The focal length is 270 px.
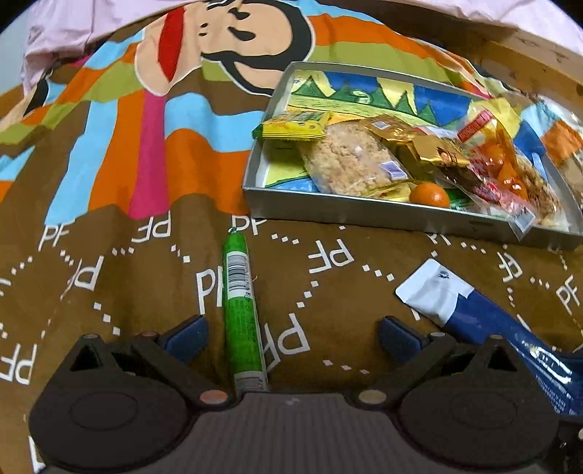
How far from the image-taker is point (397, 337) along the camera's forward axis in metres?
0.114

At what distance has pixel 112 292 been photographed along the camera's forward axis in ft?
0.415

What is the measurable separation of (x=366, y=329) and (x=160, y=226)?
5.90 inches

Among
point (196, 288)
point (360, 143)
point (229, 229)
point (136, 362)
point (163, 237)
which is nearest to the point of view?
point (136, 362)

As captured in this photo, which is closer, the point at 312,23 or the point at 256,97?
the point at 256,97

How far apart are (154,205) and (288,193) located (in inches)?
4.07

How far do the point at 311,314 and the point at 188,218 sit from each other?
0.324 ft

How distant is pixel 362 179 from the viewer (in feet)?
0.662

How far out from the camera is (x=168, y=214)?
6.94 inches

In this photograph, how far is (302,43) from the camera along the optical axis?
32.2 cm

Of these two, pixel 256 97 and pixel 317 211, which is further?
pixel 256 97

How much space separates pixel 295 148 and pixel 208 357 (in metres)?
0.191

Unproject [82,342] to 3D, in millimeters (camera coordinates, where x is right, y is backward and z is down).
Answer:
(-74, -69, 31)

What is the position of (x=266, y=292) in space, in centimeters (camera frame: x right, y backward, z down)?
(-1.6, -15.8, 2.3)

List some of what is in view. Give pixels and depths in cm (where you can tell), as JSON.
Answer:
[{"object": "clear-wrapped crumbly bar", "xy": [349, 160]}, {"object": "yellow wafer pack", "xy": [291, 127], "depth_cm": 20.1}]

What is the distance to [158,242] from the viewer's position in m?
0.164

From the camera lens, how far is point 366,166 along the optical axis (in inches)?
8.25

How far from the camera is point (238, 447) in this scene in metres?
0.043
